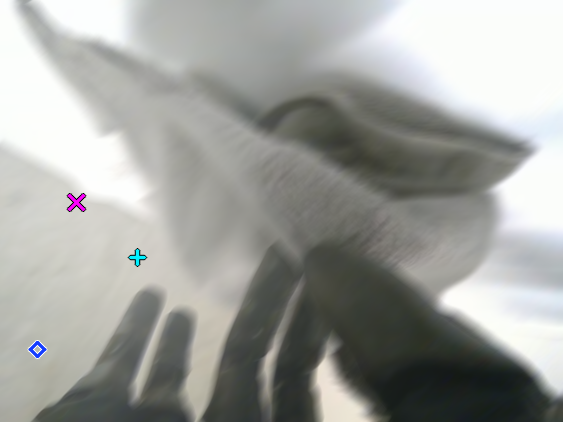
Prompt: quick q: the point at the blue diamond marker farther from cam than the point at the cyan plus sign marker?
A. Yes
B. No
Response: B. No

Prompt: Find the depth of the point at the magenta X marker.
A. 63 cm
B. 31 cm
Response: A. 63 cm

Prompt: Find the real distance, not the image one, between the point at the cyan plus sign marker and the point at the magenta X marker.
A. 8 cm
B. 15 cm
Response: B. 15 cm

